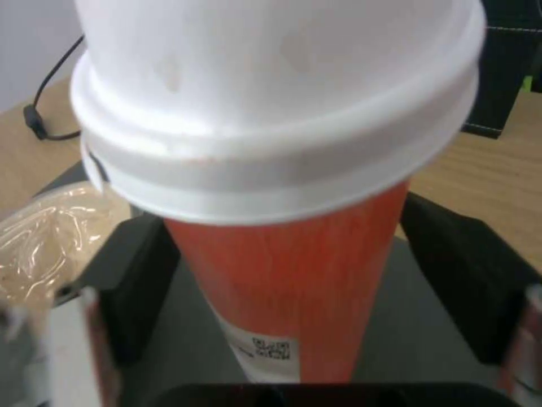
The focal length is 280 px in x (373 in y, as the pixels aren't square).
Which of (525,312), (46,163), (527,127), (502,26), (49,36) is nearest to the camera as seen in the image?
(525,312)

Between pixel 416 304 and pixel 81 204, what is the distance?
273 millimetres

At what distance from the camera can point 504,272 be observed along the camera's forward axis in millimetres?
77

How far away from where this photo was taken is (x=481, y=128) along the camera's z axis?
31.0 centimetres

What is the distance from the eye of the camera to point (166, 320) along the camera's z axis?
8.90 inches

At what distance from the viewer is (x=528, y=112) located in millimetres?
328

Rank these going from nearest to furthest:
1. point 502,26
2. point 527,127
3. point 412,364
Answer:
point 412,364, point 502,26, point 527,127

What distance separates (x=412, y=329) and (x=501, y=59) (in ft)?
0.76

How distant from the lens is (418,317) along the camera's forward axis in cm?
20.3

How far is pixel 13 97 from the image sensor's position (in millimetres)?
798

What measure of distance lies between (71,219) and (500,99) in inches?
16.68

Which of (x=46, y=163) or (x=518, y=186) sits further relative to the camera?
(x=46, y=163)

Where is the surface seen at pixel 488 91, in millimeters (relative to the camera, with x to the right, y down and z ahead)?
(232, -88, 292)

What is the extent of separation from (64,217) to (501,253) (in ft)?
0.91

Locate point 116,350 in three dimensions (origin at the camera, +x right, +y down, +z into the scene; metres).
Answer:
(-0.044, 0.031, 0.077)

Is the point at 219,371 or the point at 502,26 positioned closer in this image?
the point at 219,371

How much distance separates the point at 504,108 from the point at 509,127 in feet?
0.13

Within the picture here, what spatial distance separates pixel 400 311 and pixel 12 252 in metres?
0.30

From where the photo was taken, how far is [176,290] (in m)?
0.24

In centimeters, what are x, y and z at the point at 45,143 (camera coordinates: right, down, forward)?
(-34.8, -6.7, 41.6)

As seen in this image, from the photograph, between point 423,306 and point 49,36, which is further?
point 49,36

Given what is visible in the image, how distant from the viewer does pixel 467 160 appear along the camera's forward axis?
0.965 feet

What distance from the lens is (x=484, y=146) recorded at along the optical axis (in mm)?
303
